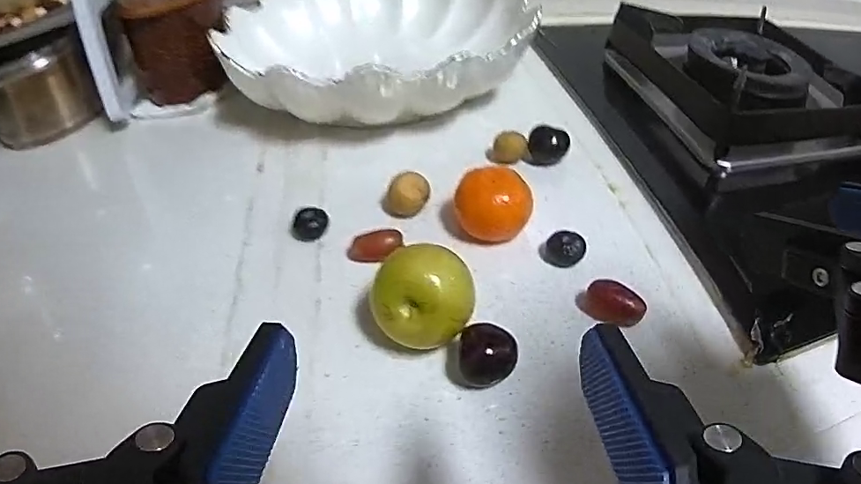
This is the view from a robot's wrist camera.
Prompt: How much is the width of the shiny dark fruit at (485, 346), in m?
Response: 0.026 m

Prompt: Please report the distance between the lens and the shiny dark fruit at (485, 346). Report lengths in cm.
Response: 22.7 cm

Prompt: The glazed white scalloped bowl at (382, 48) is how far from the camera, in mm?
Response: 529 mm

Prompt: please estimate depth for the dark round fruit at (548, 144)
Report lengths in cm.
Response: 36.0 cm

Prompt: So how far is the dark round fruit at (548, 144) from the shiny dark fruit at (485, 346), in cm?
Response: 17.4 cm

